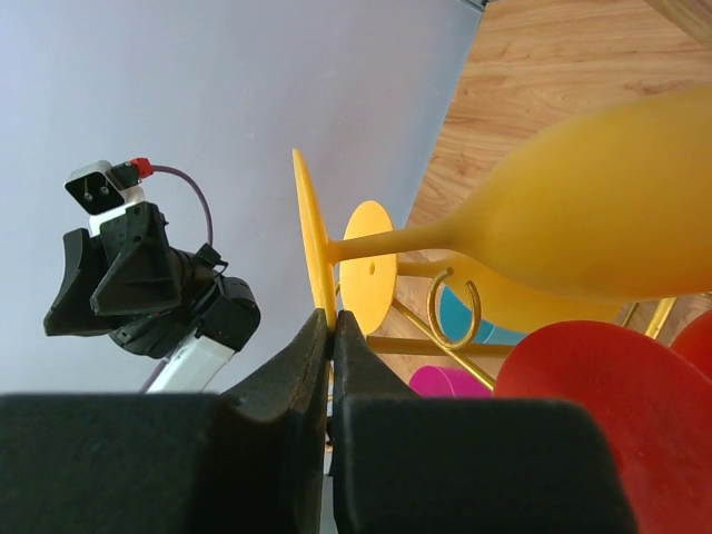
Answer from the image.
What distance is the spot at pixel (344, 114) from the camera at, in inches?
31.2
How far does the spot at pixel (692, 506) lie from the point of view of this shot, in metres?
0.092
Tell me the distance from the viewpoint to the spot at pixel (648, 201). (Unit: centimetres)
11.9
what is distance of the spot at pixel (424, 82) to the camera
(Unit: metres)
0.822
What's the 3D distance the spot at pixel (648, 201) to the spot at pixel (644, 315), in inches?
15.1
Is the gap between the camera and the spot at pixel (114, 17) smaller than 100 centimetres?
Yes.
